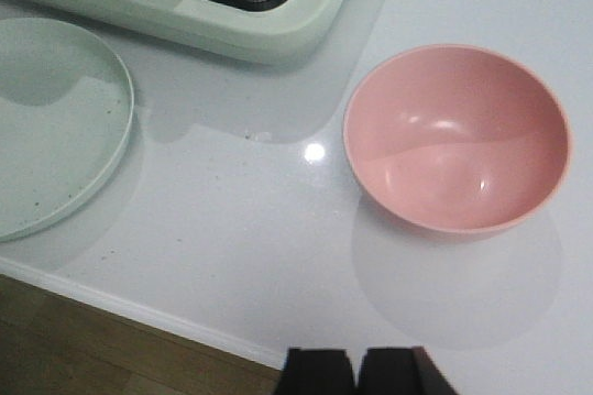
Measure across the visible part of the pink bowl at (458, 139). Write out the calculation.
Actual span ≈ 13.3 cm
Edges: (344, 139), (569, 139)
Span in pixels = 569 - 344 = 225 px
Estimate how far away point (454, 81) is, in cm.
37.7
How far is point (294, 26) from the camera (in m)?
0.36
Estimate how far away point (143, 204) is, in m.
0.37
